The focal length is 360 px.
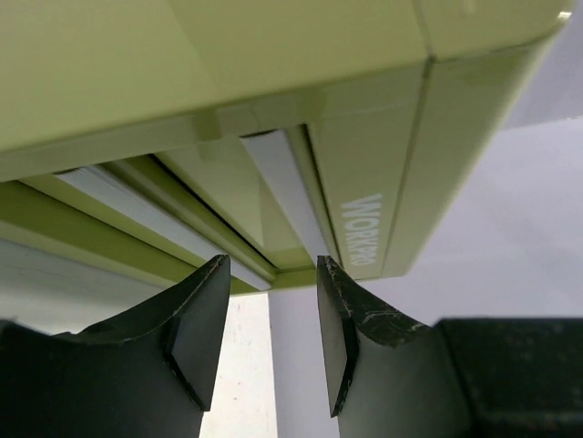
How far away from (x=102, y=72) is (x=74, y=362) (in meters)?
0.079

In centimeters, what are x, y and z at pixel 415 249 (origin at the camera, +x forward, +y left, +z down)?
(23.6, -8.7, 1.8)

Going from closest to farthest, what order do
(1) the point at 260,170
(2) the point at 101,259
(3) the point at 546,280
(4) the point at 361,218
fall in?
(1) the point at 260,170
(4) the point at 361,218
(2) the point at 101,259
(3) the point at 546,280

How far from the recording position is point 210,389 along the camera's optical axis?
4.59 inches

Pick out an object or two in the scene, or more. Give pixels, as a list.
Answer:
- drawer fronts (273, 196)

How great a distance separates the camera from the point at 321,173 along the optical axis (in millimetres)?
126

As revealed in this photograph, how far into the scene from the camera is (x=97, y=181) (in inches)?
4.63

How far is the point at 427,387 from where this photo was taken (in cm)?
4.1

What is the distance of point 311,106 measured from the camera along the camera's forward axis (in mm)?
89

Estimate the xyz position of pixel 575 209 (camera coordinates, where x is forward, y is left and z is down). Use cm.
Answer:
(62.8, -51.7, -2.3)

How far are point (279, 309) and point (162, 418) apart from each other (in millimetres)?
617

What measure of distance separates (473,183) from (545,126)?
184mm

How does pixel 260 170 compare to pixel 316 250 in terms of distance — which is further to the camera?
pixel 316 250

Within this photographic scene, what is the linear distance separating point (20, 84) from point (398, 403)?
0.122 m

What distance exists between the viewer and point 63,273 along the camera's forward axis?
190mm

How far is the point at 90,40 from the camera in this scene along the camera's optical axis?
100 millimetres

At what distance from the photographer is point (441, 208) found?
0.544 ft

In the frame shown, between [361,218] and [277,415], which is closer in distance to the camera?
[361,218]
